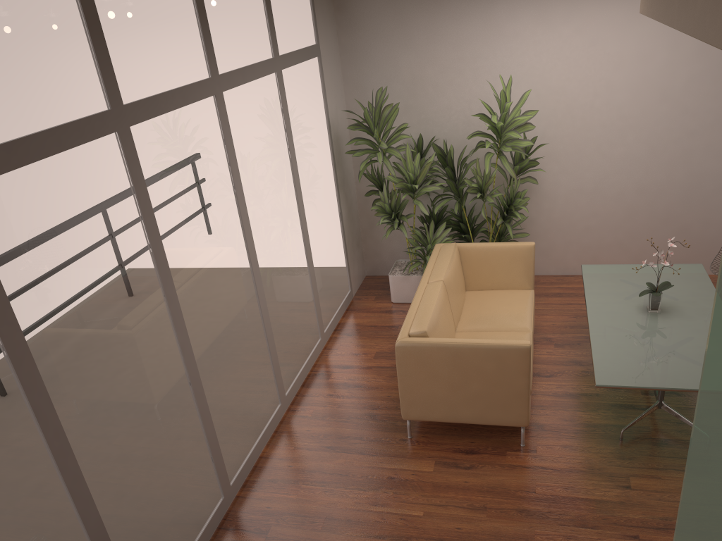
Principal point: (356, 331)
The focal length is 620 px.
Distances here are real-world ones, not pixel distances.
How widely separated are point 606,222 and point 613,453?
291cm

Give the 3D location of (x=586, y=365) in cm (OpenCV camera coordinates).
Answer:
(185, 28, 500)

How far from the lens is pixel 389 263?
698 centimetres

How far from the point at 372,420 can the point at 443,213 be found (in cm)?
255

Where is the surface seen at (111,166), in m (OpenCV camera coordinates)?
(-1.12, -0.76, 2.86)

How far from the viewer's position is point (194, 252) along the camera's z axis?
357cm

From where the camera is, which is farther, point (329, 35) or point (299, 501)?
point (329, 35)

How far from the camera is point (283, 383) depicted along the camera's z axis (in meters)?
4.86

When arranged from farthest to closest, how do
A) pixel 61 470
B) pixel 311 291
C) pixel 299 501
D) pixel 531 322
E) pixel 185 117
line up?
pixel 311 291
pixel 531 322
pixel 299 501
pixel 185 117
pixel 61 470

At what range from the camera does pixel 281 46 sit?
4.68 metres

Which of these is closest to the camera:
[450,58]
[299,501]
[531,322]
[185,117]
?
[185,117]

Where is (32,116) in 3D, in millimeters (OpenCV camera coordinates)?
(-1256, -831, 2410)

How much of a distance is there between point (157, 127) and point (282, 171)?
1.62 m

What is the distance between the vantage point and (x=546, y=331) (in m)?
5.54

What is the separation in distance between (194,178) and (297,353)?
1.94 m

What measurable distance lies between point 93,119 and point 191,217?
87cm

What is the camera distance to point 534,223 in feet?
20.8

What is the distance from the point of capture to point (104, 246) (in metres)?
2.83

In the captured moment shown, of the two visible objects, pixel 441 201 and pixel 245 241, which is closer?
pixel 245 241

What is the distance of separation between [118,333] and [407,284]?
373 cm

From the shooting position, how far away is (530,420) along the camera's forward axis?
4464 mm

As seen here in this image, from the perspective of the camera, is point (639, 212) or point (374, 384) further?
point (639, 212)

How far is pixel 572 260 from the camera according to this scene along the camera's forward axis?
6424 millimetres
